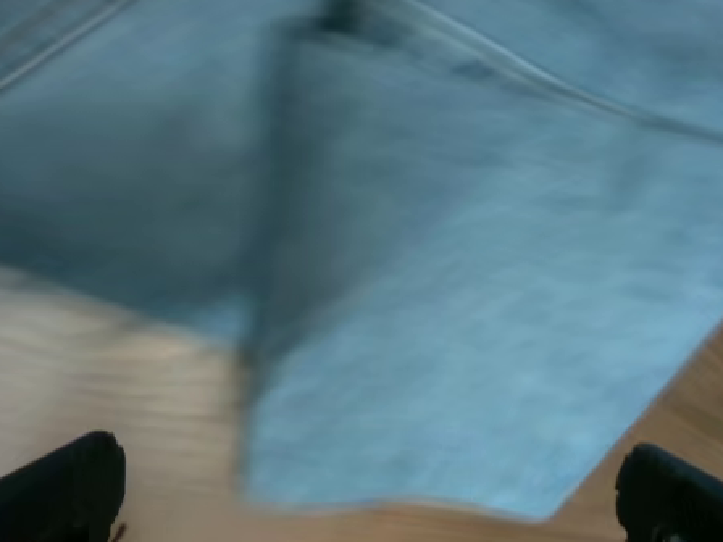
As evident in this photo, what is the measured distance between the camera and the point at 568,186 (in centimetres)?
21.7

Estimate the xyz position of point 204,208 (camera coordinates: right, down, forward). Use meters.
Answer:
(-0.056, -0.022, 0.189)

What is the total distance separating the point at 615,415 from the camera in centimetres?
29.7

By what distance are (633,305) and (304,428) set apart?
17.3cm

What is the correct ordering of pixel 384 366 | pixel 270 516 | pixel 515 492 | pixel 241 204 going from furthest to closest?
pixel 515 492 → pixel 270 516 → pixel 384 366 → pixel 241 204

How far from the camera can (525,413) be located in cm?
27.6

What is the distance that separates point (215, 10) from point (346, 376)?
0.505 feet

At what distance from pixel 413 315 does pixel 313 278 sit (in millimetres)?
48

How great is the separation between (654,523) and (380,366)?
162 millimetres

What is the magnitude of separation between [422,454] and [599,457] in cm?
12.1

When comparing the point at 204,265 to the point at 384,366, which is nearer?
the point at 204,265

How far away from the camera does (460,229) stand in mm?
214

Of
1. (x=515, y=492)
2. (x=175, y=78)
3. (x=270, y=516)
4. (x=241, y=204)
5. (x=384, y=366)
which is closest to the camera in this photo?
(x=175, y=78)

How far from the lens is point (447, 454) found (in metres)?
0.278

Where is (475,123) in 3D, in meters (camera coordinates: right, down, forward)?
(0.043, -0.055, 0.196)

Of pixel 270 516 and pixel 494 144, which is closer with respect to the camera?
pixel 494 144

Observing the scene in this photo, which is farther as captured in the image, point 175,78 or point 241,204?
point 241,204

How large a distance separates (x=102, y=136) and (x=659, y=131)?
0.698 feet

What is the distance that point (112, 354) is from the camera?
20.7 centimetres

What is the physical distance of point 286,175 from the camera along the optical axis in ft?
0.625

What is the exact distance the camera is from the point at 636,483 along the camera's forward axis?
0.288 feet

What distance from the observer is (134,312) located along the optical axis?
0.201 m

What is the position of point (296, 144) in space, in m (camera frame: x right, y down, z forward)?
(-0.023, -0.045, 0.186)
